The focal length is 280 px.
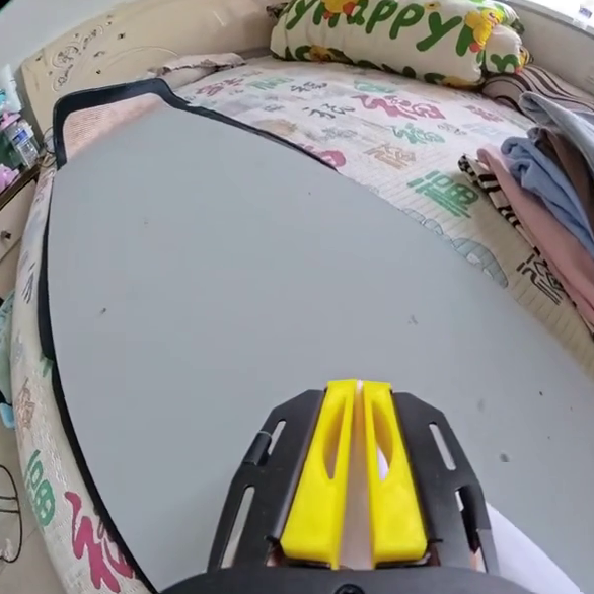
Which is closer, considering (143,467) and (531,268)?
(143,467)

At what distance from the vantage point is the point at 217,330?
260 millimetres

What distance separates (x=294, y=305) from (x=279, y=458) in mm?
195

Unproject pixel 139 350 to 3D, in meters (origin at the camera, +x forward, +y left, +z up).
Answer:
(0.261, 0.157, -0.043)

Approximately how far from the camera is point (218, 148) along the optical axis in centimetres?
50.8

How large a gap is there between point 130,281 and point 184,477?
23.5 centimetres

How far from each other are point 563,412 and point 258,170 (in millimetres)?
494

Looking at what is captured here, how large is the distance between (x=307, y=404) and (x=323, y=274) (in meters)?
0.198

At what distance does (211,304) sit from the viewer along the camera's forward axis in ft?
0.916

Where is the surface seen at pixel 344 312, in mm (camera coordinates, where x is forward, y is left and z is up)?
(256, -42, -14)

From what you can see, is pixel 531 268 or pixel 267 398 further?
pixel 531 268

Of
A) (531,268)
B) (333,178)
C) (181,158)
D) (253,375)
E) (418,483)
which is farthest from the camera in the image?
(181,158)

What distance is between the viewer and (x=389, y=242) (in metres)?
0.308

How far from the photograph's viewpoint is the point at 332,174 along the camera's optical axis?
0.400 metres

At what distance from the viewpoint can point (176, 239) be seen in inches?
13.81

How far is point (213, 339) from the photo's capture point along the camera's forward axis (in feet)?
0.837

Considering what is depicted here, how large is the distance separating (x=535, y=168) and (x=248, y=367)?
16.66 inches

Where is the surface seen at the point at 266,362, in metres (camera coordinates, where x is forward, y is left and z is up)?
(0.235, 0.027, -0.053)

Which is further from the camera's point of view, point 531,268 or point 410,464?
point 531,268

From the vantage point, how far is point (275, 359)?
0.236m

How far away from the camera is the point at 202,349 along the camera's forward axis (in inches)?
9.86

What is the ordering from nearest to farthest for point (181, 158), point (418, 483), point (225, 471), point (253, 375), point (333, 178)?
point (418, 483) < point (225, 471) < point (253, 375) < point (333, 178) < point (181, 158)

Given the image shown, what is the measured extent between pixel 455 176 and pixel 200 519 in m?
0.543
